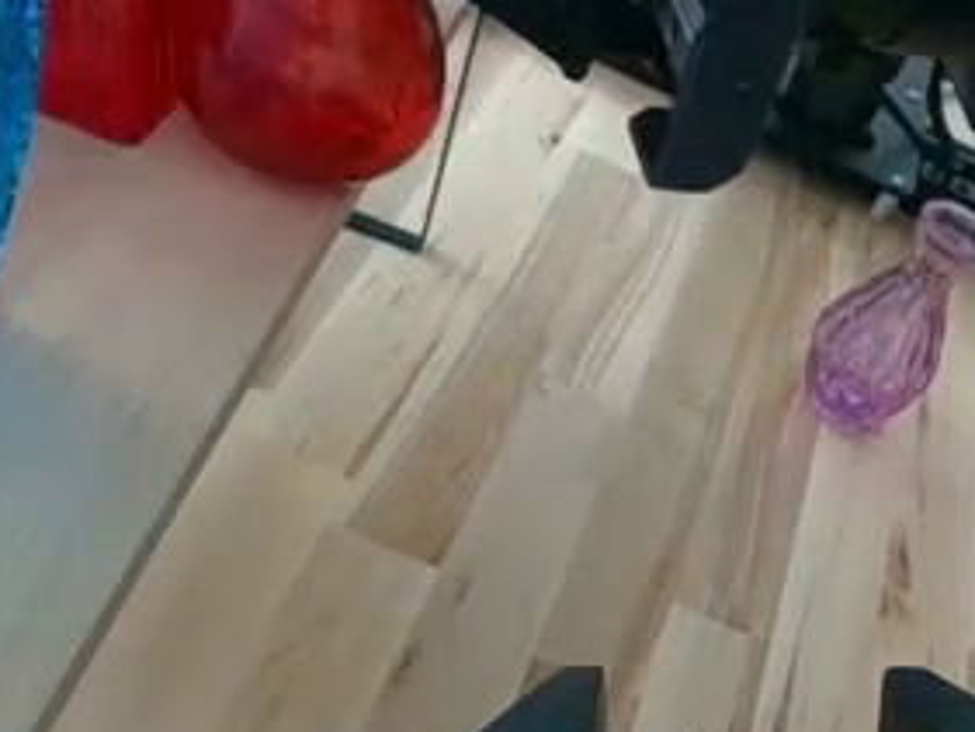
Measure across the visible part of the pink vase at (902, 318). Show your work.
Actual size ~ 4.6 cm
Edge pixels: (865, 282), (938, 352)
Apparent size = sqrt((938 - 865)**2 + (352 - 282)**2) = 101 px
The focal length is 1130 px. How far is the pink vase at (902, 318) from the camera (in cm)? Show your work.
Depth = focal length * actual size / apparent size = 1130 * 4.6 / 101 = 51.5 cm
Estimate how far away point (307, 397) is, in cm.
45.0
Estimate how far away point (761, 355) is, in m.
0.562
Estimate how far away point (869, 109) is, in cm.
66.6
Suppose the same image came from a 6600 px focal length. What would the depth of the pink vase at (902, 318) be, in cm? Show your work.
Depth = focal length * actual size / apparent size = 6600 * 4.6 / 101 = 300.6 cm
